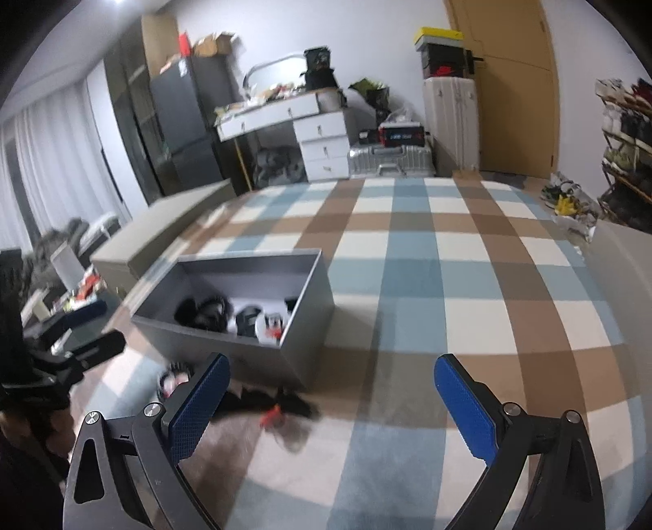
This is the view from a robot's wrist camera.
Operator: At what distance from the camera does the spot at (424, 317) appear?
[A] 21.4 cm [B] 46.8 cm
Robot: A
Operator: Need the closer of the spot at (368, 243) and the spot at (404, 494) to the camera.
[A] the spot at (404, 494) [B] the spot at (368, 243)
Robot: A
Operator: How far from the spot at (315, 409) is the spot at (424, 317)?
[A] 5.0 cm [B] 7.8 cm [C] 3.2 cm [D] 12.2 cm
Robot: D
Operator: need distance the spot at (404, 494) to the spot at (368, 243)
[A] 54.1 cm [B] 105.0 cm [C] 14.4 cm [D] 27.9 cm
Robot: D
Operator: Which object, the spot at (256, 346) or the spot at (315, 409), has more distance to the camera?
[A] the spot at (256, 346) [B] the spot at (315, 409)
Robot: B
Operator: camera to the spot at (359, 138) distance pls
[A] 130.7 cm [B] 285.5 cm [C] 59.8 cm [D] 27.4 cm
Robot: A
Operator: What's the camera's distance to the spot at (511, 406)?
[A] 8.6 cm [B] 6.0 cm [C] 3.0 cm [D] 4.3 cm
Robot: B
Operator: how far is it the spot at (359, 138) to the spot at (256, 346)
[A] 1033.3 cm [B] 148.1 cm [C] 540.8 cm [D] 283.0 cm
Robot: B
